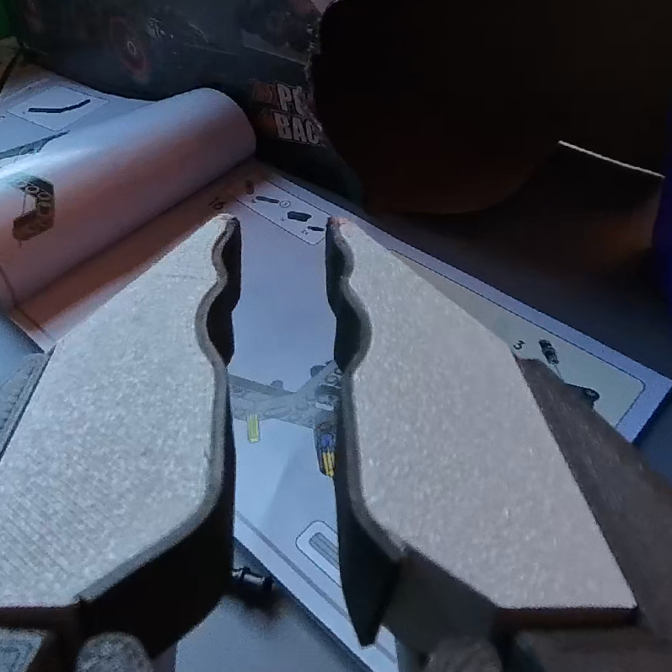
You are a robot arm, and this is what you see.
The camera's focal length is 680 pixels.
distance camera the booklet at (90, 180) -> around 25.1 centimetres
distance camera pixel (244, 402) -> around 22.1 centimetres
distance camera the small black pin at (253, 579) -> around 18.1 centimetres
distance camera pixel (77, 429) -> around 8.2 centimetres
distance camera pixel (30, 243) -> around 23.8 centimetres
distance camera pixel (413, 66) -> around 25.1 centimetres
